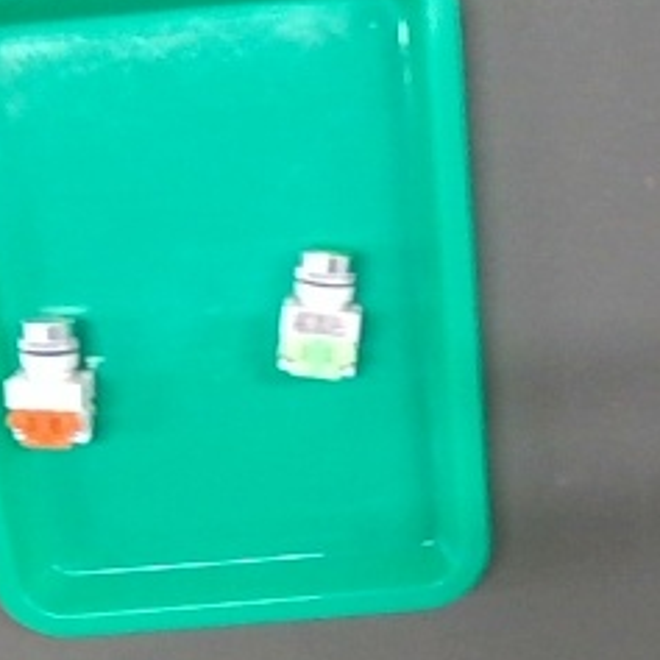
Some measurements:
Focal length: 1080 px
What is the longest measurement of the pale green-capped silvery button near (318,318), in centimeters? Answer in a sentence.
Taking its longest dimension, the pale green-capped silvery button near (318,318) measures about 6.3 cm.

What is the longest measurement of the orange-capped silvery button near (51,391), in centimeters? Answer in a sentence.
Taking its longest dimension, the orange-capped silvery button near (51,391) measures about 6.7 cm.

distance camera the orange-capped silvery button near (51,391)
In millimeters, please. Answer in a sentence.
Looking through the camera, the orange-capped silvery button near (51,391) is about 541 mm away.

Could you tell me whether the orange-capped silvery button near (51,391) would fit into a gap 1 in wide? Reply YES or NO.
NO

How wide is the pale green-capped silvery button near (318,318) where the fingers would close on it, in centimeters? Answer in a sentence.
Edge to edge, the pale green-capped silvery button near (318,318) spans 3.8 cm.

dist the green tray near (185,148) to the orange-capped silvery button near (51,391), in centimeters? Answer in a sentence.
The actual distance between the green tray near (185,148) and the orange-capped silvery button near (51,391) is close to 13.7 cm.

